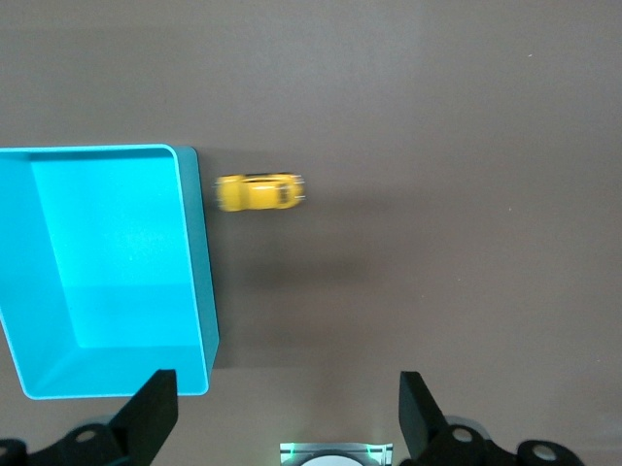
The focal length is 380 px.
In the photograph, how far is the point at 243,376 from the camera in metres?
0.593

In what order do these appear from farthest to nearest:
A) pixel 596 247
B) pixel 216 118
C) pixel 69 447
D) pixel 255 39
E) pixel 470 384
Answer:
pixel 470 384
pixel 596 247
pixel 216 118
pixel 255 39
pixel 69 447

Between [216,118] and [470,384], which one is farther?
[470,384]

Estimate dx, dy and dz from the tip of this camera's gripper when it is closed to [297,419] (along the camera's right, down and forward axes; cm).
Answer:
(-1.6, 24.1, 45.7)

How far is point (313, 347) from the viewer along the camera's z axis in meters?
0.577

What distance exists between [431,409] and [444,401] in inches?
22.24

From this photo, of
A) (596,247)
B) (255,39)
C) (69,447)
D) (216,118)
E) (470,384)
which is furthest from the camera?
(470,384)

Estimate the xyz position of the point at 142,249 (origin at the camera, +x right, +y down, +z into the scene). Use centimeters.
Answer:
(-24.0, 1.8, 52.5)

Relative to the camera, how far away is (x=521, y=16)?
43.7 centimetres

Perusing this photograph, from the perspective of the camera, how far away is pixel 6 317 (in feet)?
1.469

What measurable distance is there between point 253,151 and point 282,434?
18.35 inches

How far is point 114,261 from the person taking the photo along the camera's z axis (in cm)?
53.0

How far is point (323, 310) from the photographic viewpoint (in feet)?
1.827

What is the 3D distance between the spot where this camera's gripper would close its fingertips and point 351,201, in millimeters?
364

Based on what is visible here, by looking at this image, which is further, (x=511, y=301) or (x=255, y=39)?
(x=511, y=301)

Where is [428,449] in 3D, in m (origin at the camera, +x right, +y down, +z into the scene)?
(0.031, 0.057, 0.101)

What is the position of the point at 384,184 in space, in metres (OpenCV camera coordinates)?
(0.093, -0.069, 0.499)

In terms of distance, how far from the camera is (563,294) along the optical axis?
0.552m

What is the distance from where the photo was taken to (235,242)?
523 millimetres

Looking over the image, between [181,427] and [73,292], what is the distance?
28.2cm

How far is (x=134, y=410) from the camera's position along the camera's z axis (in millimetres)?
118

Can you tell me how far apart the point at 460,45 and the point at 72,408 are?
0.783 meters

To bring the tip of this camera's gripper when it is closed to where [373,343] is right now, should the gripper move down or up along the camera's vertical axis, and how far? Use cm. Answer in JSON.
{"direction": "down", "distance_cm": 10.0}

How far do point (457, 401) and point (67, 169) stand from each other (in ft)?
2.209

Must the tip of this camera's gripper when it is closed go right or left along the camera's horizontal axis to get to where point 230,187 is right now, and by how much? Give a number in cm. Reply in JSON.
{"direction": "left", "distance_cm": 9.5}

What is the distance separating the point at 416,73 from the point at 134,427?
464 mm

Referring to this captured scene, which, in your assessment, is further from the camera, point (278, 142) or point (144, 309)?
point (144, 309)
